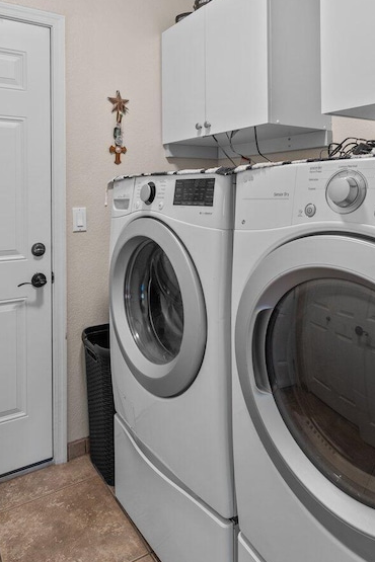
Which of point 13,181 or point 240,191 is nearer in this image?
point 240,191

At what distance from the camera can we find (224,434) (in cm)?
128

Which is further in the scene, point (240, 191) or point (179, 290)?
point (179, 290)

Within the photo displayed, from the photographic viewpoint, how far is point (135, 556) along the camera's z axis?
5.74 ft

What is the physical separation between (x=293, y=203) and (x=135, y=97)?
5.07 ft

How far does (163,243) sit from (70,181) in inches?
36.3

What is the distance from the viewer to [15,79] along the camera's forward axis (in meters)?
1.79

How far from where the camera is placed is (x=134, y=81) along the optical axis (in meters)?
2.14

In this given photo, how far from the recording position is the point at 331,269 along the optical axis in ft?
2.91

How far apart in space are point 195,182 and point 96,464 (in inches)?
61.0

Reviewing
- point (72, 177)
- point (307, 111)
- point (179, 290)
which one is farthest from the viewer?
point (72, 177)

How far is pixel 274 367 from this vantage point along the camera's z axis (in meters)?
1.10

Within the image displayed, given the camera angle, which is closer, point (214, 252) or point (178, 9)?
point (214, 252)

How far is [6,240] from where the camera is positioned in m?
1.91

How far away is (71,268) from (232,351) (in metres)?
1.18

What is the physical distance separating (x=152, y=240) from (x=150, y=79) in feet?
4.01

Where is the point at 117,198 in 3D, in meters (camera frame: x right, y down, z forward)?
(-0.28, -0.34, 1.67)

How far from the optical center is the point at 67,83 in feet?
6.37

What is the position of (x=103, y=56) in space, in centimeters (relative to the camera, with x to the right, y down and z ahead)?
(-43, -117, 202)

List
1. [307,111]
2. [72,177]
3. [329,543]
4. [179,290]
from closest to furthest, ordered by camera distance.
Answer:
[329,543]
[179,290]
[307,111]
[72,177]

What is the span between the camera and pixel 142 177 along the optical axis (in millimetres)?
1527

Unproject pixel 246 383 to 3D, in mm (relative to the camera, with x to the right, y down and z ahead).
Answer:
(142, 240, 1139)

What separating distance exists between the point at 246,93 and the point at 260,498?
54.8 inches
